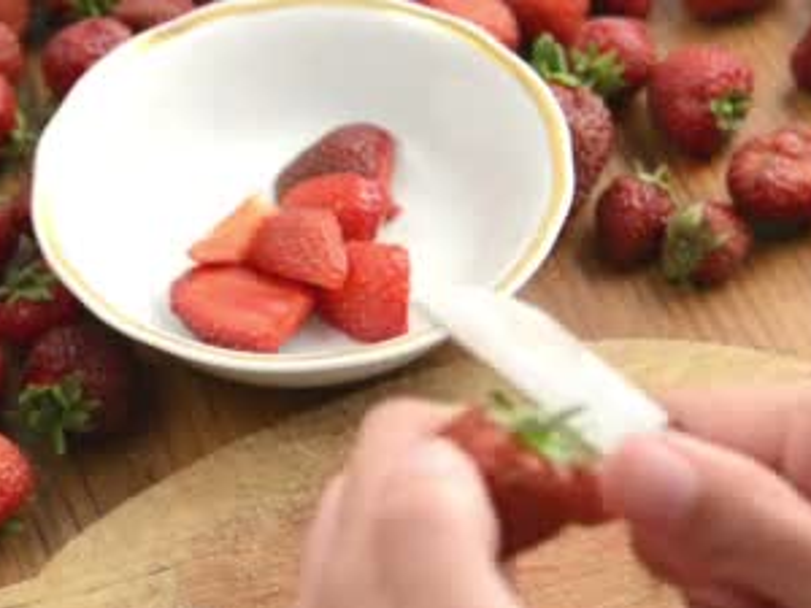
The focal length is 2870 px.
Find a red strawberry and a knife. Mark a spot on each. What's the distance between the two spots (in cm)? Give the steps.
Red strawberry: at (528, 471), depth ~ 55.4 cm
Knife: at (544, 363), depth ~ 58.5 cm
Offset in the image plane ~ 2.3 cm
Depth offset = 58.5 - 55.4 = 3.1 cm
Straight-line distance = sqrt(offset in the image plane**2 + depth offset**2) = sqrt(2.3**2 + 3.1**2) = 3.9 cm
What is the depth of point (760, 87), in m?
0.911
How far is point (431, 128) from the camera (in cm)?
87.9
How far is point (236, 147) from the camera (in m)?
0.896
